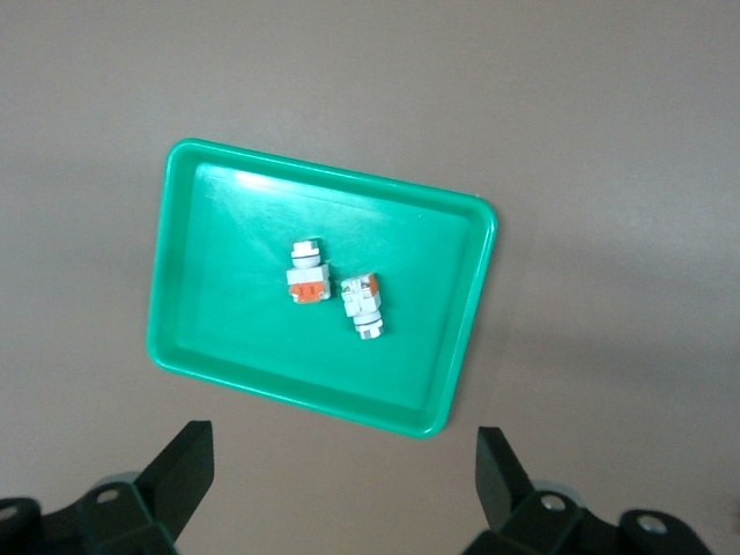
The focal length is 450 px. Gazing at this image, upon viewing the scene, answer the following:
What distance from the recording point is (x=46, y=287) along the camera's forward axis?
0.525 meters

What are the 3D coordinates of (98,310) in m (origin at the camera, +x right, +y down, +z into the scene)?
(-0.322, 0.033, 0.522)

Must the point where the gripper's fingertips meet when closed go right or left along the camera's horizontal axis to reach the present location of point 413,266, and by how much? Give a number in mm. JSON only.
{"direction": "right", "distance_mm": 51}

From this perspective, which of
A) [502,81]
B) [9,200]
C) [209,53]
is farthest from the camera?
[9,200]

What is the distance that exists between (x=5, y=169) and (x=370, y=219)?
423 mm

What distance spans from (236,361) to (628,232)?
433mm

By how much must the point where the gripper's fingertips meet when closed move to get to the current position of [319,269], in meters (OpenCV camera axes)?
(-0.043, -0.075, 0.283)

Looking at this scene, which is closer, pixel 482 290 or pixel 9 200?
pixel 482 290

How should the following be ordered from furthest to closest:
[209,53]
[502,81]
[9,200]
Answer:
[9,200], [209,53], [502,81]

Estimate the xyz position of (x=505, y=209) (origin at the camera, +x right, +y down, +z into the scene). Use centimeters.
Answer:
(13.1, -7.2, 44.2)

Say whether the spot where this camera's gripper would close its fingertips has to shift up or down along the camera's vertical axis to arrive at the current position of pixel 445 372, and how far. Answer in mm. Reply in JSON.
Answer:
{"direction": "down", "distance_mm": 30}

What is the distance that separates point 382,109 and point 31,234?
16.83 inches

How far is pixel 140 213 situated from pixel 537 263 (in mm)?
428

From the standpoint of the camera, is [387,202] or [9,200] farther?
[9,200]

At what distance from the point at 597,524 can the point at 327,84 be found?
43.5 cm

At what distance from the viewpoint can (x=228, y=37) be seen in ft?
1.474

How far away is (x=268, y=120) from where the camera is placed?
45.8cm

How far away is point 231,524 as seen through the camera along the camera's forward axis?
54.9 centimetres

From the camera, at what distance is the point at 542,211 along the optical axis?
0.438m

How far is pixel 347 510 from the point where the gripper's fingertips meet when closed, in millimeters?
416

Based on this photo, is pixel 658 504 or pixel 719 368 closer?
pixel 719 368

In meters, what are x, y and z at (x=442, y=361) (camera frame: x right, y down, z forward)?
(0.072, 0.082, 0.469)

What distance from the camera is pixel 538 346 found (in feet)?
1.516

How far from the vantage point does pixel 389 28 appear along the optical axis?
42.8 centimetres

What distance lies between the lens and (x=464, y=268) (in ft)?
1.480

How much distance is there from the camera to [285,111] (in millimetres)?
454

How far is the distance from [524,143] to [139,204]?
0.411 meters
